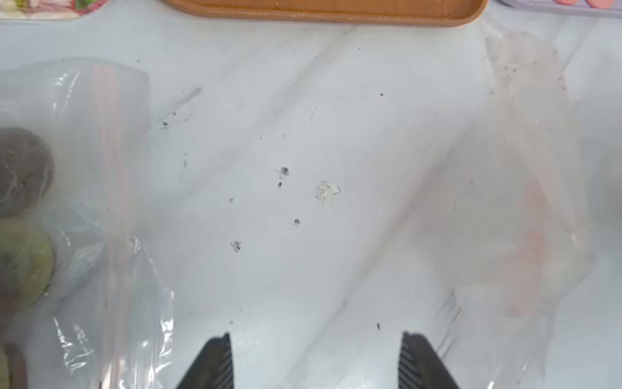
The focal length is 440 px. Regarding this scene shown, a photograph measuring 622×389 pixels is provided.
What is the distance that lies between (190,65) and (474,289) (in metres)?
0.187

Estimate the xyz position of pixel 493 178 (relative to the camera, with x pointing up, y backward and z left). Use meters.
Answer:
(0.011, -0.271, -0.111)

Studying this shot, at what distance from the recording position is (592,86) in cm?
32.1

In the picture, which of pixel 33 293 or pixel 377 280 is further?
pixel 377 280

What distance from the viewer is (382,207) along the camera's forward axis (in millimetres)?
238

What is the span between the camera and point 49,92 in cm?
18.0

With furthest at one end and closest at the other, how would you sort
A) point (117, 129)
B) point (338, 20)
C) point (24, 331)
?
point (338, 20) > point (117, 129) > point (24, 331)

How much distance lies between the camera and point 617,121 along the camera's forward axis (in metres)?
0.328

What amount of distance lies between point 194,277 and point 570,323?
22.7 centimetres

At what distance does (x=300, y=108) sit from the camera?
0.735ft

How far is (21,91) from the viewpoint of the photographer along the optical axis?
176mm

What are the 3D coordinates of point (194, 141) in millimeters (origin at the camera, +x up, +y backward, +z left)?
(24, -202, 52)

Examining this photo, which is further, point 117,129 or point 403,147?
point 403,147

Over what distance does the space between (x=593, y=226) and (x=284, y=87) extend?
229 mm

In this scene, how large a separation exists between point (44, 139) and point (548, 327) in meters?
0.279

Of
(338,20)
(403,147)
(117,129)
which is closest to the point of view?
(117,129)

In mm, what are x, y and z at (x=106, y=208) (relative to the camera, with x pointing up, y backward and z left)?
(-4, -186, 82)

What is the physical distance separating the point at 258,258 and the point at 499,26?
0.716ft

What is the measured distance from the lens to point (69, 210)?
181 mm

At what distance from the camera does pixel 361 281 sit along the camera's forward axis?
229mm

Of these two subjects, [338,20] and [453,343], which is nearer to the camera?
[338,20]

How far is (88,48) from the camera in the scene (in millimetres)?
187

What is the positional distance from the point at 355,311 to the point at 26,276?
0.138 m
